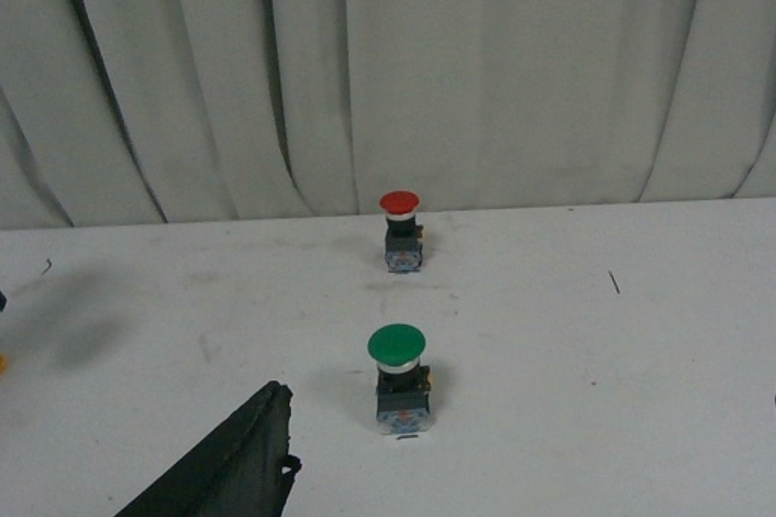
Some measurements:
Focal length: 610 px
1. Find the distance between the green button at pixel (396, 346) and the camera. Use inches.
15.7in
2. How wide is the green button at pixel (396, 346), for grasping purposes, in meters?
0.037m
